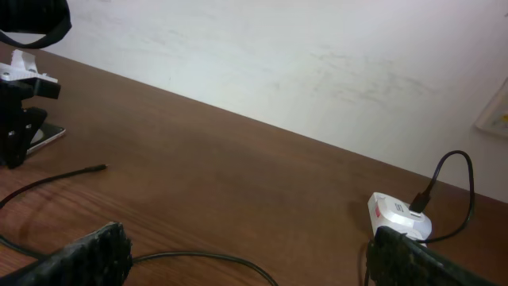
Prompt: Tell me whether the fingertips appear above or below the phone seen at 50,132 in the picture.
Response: The fingertips appear below the phone seen at 50,132 in the picture.

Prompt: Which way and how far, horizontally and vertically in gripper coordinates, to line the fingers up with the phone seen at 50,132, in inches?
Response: The in-plane displacement from the gripper axis to the phone seen at 50,132 amounts to 12.4 inches left and 3.1 inches down.

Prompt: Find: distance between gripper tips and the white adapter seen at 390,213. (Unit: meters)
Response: 0.309 meters from the fingertips.

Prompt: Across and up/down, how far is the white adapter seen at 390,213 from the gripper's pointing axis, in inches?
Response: Move the gripper 7.1 inches right and 6.0 inches down.

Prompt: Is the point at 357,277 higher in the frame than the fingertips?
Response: No.

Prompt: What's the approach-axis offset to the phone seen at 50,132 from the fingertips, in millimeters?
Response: Roughly 293 millimeters ahead of the tips.

